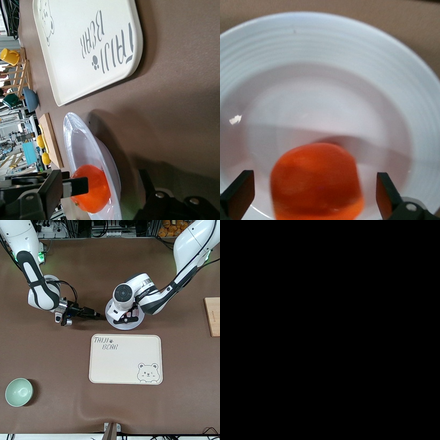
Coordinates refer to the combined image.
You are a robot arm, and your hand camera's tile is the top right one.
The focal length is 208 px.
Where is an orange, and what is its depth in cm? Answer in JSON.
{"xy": [316, 185], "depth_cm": 13.5}
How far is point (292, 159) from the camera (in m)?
0.142
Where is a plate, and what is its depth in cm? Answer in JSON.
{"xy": [316, 34], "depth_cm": 12.3}
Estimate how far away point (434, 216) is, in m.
0.104
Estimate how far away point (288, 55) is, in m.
0.133
